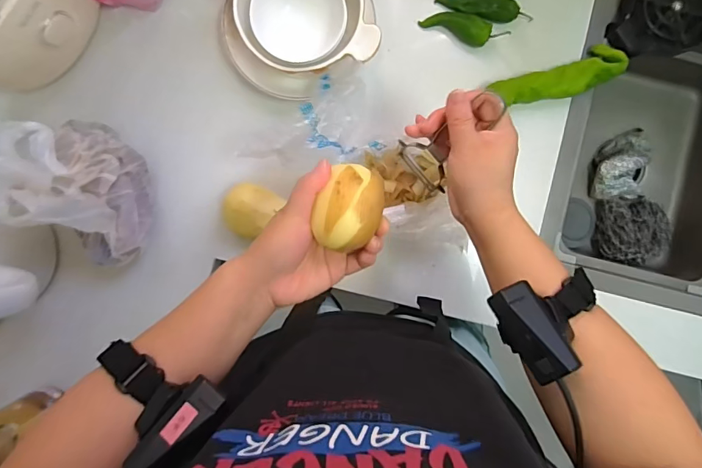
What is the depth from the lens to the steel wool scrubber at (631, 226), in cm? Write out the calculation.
Edges: (593, 232), (671, 231)
Actual size across the line of sight ~ 12.5 cm
Apparent size = sqrt((671 - 593)**2 + (232 - 231)**2) = 78 px
Focal length ~ 430 px
Distance = focal length * actual size / apparent size = 430 * 12.5 / 78 = 68.9 cm
